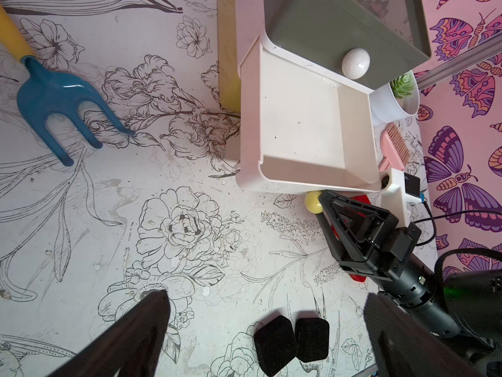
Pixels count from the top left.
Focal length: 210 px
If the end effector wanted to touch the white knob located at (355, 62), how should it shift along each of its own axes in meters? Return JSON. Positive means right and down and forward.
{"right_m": 0.094, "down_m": -0.095, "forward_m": 0.194}
